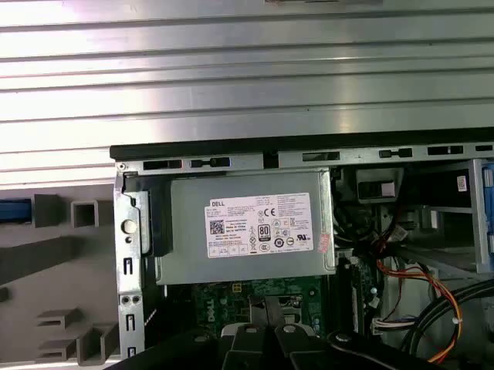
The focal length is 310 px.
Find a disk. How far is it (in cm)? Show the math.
Position in the image: (16, 209)
Opposite edges: (16, 199), (16, 223)
Size in pixels = 223 - 199 = 24 px
Real size ≈ 2.5 cm
Depth = focal length * real size / size in pixels = 310 * 2.5 / 24 = 32.3 cm
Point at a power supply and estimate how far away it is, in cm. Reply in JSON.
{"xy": [247, 227], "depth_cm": 22.2}
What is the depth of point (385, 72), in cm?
39.1
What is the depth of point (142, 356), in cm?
8.8
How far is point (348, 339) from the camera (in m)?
0.10
